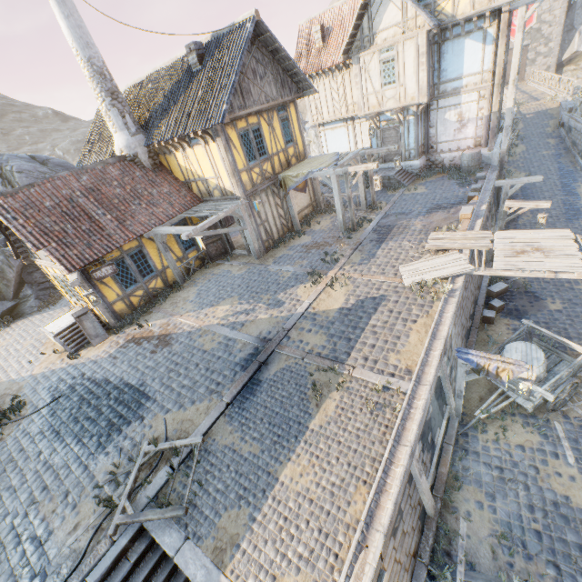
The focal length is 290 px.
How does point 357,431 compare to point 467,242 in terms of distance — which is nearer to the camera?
point 357,431

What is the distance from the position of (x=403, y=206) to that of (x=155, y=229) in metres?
11.9

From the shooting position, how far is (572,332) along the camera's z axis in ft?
34.0

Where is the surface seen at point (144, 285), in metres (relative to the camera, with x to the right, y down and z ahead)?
(-6.48, -0.22, 12.84)

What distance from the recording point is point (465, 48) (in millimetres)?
14539

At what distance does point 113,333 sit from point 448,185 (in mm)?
17752

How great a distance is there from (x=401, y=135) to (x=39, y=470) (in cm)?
2142

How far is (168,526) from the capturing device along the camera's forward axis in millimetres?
5496

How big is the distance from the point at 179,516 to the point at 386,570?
391 cm

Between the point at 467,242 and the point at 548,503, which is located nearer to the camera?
the point at 548,503

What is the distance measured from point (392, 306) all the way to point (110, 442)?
857 cm

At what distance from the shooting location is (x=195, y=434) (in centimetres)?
694

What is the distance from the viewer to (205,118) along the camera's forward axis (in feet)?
36.1

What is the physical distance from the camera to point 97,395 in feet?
29.7

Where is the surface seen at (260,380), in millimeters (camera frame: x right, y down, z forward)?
(-827, 2432, 7902)

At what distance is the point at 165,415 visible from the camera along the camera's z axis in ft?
25.3

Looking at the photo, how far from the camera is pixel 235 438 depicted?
21.9 ft

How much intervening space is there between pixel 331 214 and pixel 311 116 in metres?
9.56

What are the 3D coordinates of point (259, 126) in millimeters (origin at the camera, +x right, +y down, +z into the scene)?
(-1406, -7355, 13039)

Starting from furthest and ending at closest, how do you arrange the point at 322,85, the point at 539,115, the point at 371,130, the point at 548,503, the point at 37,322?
1. the point at 539,115
2. the point at 322,85
3. the point at 371,130
4. the point at 37,322
5. the point at 548,503

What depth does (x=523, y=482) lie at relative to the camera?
730cm

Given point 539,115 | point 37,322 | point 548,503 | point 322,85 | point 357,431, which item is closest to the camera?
point 357,431
